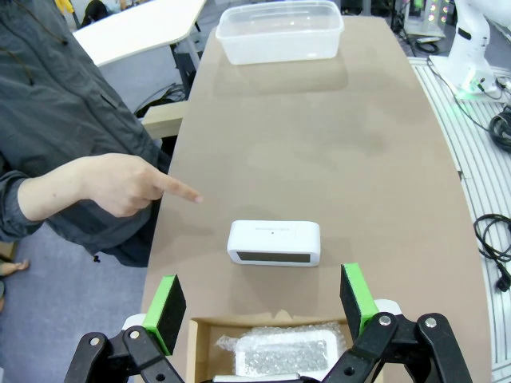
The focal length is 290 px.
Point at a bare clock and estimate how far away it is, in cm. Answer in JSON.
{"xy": [274, 243], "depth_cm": 40.2}
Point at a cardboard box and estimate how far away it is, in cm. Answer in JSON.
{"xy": [200, 348], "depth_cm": 34.7}
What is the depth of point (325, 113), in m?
0.605
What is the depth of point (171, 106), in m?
1.751
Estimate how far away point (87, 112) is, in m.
0.519
